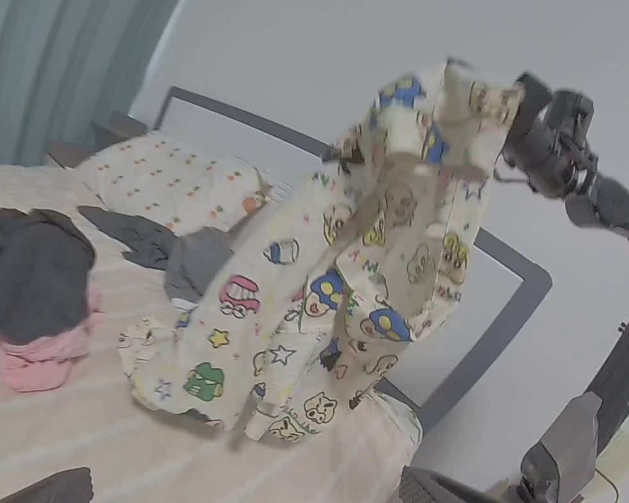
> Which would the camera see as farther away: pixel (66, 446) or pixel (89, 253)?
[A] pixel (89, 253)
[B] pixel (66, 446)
A
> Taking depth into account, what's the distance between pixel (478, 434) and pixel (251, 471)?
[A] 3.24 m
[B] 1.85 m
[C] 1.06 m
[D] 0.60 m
D
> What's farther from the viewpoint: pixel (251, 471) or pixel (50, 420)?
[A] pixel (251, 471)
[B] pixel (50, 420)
A
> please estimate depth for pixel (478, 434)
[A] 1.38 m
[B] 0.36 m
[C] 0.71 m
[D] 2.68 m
C
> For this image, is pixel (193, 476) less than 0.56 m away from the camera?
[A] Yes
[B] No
A
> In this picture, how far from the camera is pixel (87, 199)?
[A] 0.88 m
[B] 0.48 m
A
